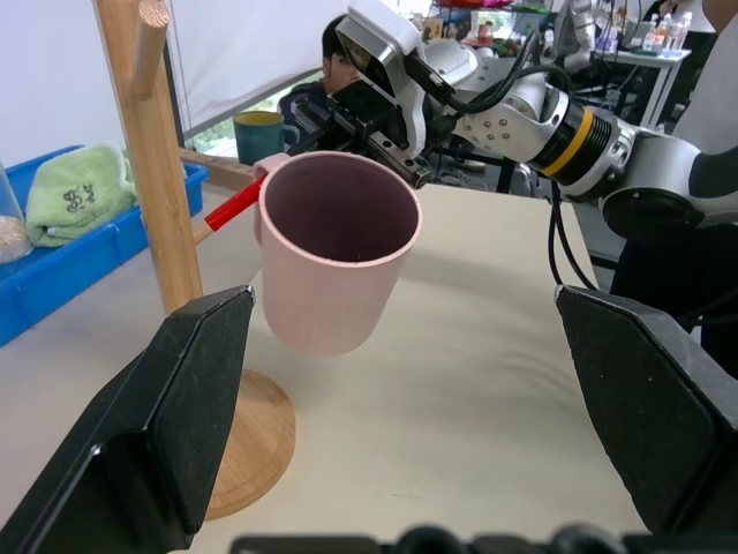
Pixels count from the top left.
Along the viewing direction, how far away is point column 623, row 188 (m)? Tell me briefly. About 0.342 metres.
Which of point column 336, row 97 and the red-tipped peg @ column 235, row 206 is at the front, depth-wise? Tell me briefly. That's the red-tipped peg @ column 235, row 206.
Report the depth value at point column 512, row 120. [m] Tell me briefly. The camera is 0.331 metres from point column 512, row 120.
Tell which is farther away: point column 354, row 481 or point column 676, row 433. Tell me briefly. Point column 354, row 481 is the more distant one.
